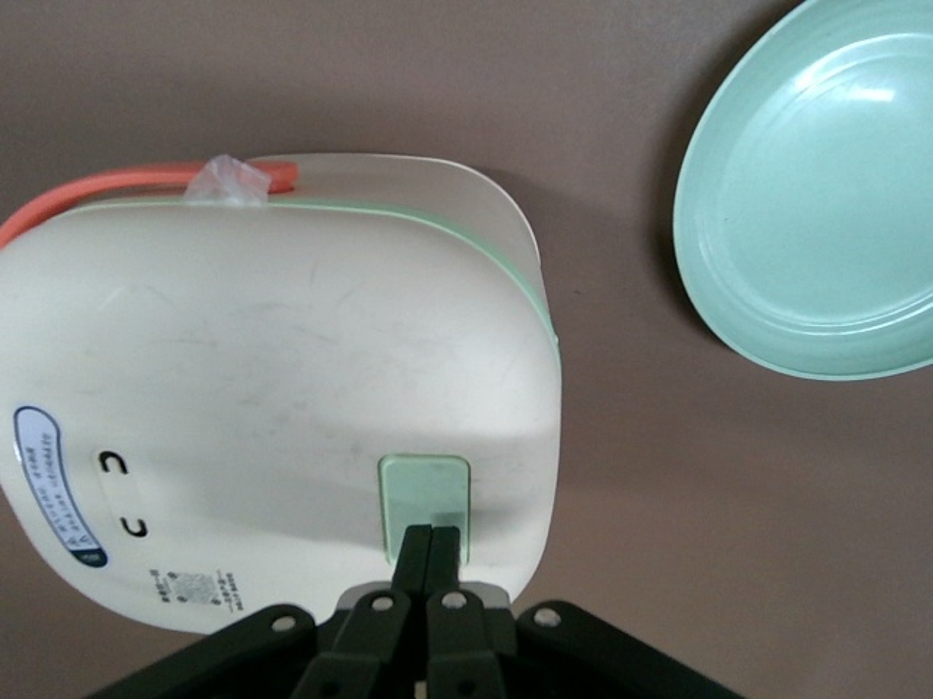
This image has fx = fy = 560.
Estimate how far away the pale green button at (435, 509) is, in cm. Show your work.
Physical span ≈ 2.6 cm
Opposite edges: (381, 509), (470, 509)
Span in the image = 470 − 381 = 89 px
Depth = focal length × physical span / span in the image = 560 × 2.6 / 89 = 16.4 cm
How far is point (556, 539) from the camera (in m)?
0.408
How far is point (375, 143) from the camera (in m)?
0.293
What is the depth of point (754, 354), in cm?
30.9
